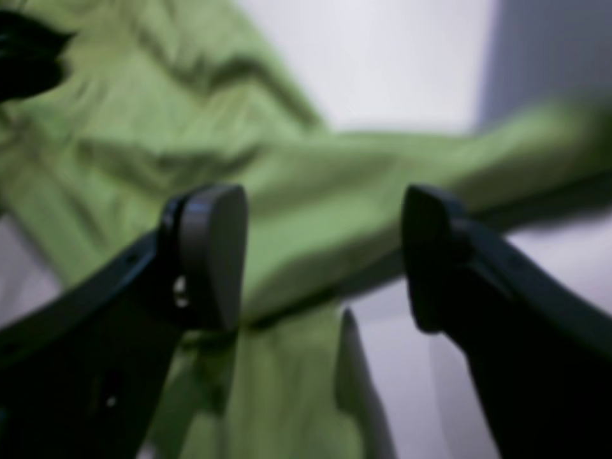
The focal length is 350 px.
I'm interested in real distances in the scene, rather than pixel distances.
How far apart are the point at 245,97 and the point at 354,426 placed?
196 mm

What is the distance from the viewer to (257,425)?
17.1 centimetres

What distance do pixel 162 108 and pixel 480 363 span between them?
0.247 metres

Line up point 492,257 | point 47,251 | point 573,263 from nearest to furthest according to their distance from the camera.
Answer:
1. point 492,257
2. point 573,263
3. point 47,251

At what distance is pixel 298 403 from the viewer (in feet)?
0.552

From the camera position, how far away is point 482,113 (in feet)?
0.573

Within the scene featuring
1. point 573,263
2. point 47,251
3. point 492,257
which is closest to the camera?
point 492,257

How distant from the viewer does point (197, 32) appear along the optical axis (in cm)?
24.9

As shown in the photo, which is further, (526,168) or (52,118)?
(52,118)

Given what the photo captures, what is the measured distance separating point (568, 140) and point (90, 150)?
0.288 meters

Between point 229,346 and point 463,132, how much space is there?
0.539 ft

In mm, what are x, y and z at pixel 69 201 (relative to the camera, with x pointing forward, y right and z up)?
(248, -163, 19)

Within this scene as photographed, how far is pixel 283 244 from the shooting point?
186 mm

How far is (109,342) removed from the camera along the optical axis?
2.62 inches

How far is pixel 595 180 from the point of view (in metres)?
0.152

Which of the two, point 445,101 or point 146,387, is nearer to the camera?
point 146,387

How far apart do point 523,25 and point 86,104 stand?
0.295 m

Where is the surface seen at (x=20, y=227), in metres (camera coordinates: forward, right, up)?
(0.255, -0.202, 0.001)

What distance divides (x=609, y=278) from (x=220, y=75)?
0.788 ft

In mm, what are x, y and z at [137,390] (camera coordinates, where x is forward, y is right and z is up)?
(75, -35, -34)

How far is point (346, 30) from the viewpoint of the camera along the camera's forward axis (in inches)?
8.38

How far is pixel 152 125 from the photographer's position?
0.798ft
